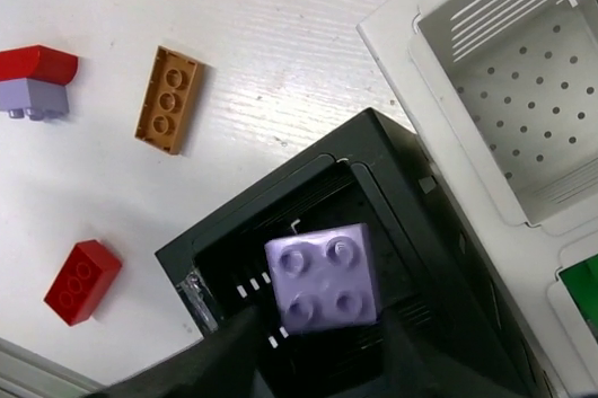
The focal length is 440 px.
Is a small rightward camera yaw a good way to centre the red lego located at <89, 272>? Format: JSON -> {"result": "no"}
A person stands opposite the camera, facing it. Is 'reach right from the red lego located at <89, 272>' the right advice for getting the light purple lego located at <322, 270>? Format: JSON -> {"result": "no"}
